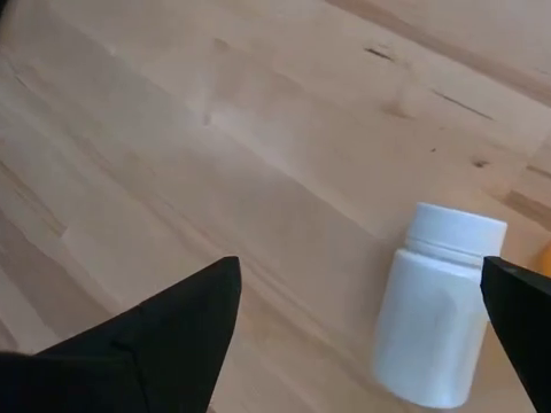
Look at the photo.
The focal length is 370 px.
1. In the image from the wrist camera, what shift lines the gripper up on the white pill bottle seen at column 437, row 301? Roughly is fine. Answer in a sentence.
The in-plane displacement between the gripper axis and the white pill bottle seen at column 437, row 301 amounts to 3 centimetres right and 2 centimetres down.
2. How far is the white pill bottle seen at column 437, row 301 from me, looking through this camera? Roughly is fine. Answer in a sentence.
The distance between the lens and the white pill bottle seen at column 437, row 301 is 13 centimetres.
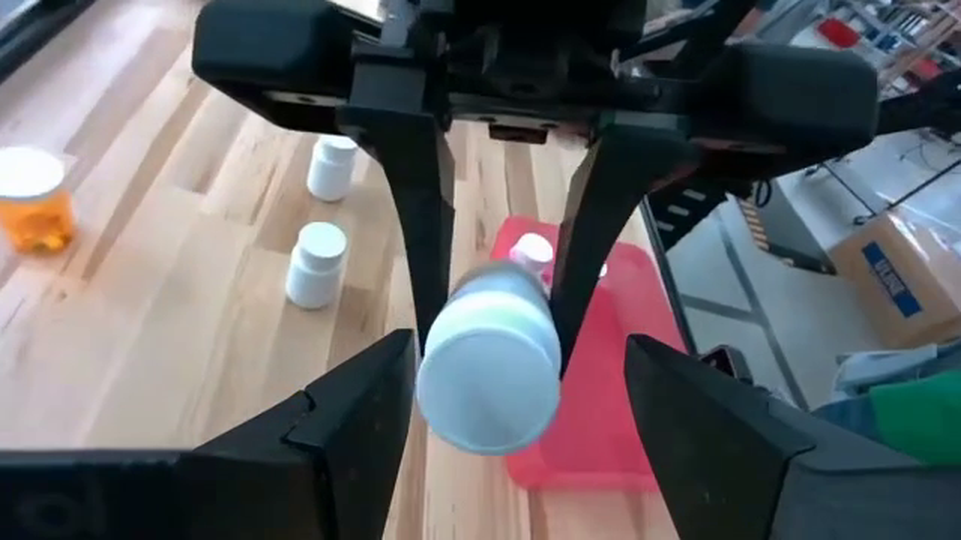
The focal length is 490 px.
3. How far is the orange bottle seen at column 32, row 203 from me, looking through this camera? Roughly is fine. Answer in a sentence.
The distance between the lens and the orange bottle seen at column 32, row 203 is 31 centimetres.
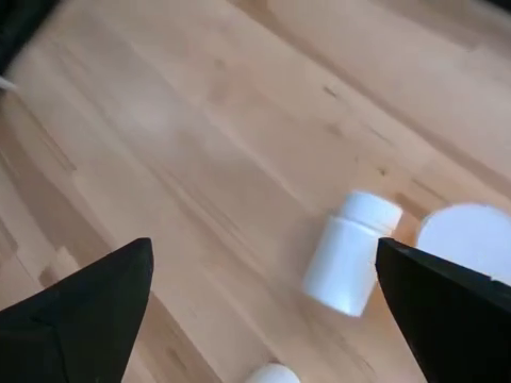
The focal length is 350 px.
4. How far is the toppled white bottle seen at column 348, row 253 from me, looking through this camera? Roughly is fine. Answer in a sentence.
The distance between the lens and the toppled white bottle seen at column 348, row 253 is 20 centimetres.
